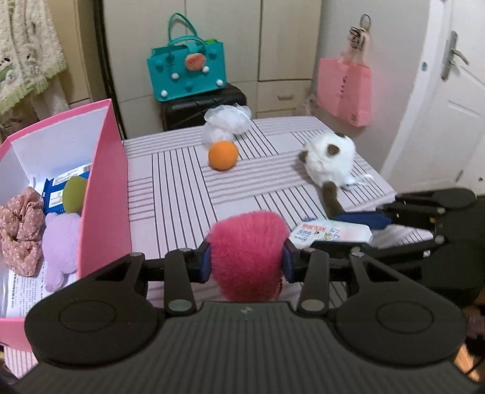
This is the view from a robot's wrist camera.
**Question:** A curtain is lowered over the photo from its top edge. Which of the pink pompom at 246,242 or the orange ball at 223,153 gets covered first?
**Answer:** the orange ball

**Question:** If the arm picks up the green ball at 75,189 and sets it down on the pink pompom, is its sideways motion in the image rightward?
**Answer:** yes

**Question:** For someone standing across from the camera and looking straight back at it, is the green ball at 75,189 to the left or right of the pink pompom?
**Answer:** right

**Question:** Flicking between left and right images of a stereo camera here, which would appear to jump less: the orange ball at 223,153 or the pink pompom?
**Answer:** the orange ball

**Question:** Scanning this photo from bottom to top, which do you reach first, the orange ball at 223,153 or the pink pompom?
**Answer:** the pink pompom

